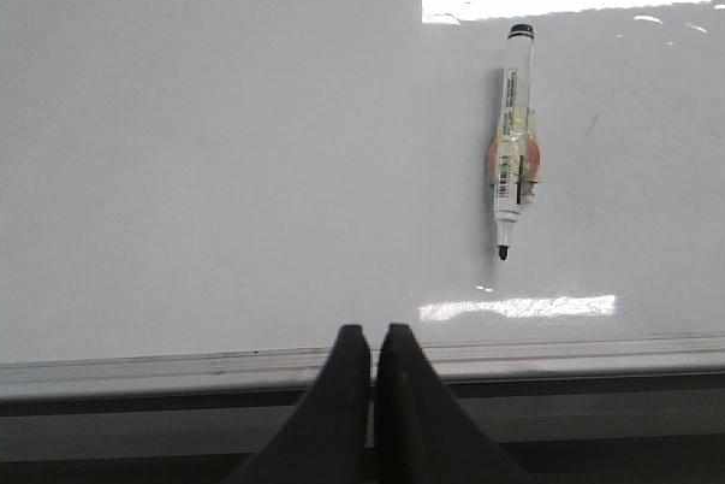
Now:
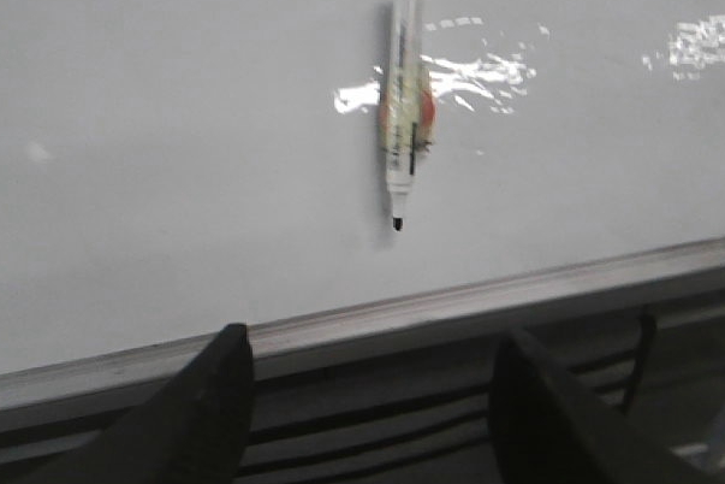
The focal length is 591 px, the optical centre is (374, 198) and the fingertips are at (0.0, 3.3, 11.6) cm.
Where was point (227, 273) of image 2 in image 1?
[333, 289]
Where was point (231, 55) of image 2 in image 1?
[360, 100]
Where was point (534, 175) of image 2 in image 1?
[640, 233]
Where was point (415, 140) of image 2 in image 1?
[521, 173]
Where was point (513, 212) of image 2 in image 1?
[620, 267]
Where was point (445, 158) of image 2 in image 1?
[549, 205]
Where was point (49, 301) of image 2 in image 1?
[169, 292]
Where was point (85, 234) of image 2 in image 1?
[212, 234]
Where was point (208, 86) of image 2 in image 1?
[337, 121]
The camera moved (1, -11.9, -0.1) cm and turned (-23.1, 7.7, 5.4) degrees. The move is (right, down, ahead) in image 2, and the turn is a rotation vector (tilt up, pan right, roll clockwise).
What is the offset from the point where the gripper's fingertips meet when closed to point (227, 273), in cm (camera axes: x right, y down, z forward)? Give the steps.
In image 1: (333, 289)
Lens distortion: small
Without the rotation = (333, 289) rotated by (23.1, -7.7, -5.4) degrees = (247, 54)
Disparity in y = 54 - 273 = -219 px
Pixels from centre = 54 - 198 = -144 px
Depth = (focal length · move down - pixels from centre · move ahead) / disparity = (591 · (-11.9) - (-144) · (-0.1)) / (-219) = (-7032.9 - 14.4) / (-219) = -7047.3 / (-219) = 32.2 cm
Right of the camera = (x - centre x) · depth / focal length = (227 - 374) · 32.2 / 591 = -8.0 cm
Down from the camera = (y - centre y) · depth / focal length = (273 - 198) · 32.2 / 591 = 4.1 cm
From the fingertips = (right, down, depth) - fingertips = (-8.0, 4.1, 32.2) - (0.0, 3.3, 11.6) = (-8.0, 0.8, 20.6) cm
Between the fingers? no
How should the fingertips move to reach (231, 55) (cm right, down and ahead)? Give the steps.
In image 1: (360, 100)
Lens distortion: small
Without the rotation = (360, 100) rotated by (23.1, -7.7, -5.4) degrees = (246, -176)
Disparity in y = -176 - 55 = -231 px
Pixels from centre = -176 - 198 = -374 px
Depth = (focal length · move down - pixels from centre · move ahead) / disparity = (591 · (-11.9) - (-374) · (-0.1)) / (-231) = (-7032.9 - 37.4) / (-231) = -7070.3 / (-231) = 30.6 cm
Right of the camera = (x - centre x) · depth / focal length = (231 - 374) · 30.6 / 591 = -7.4 cm
Down from the camera = (y - centre y) · depth / focal length = (55 - 198) · 30.6 / 591 = -7.4 cm
From the fingertips = (right, down, depth) - fingertips = (-7.4, -7.4, 30.6) - (0.0, 3.3, 11.6) = (-7.4, -10.7, 19.0) cm
Between the fingers? no
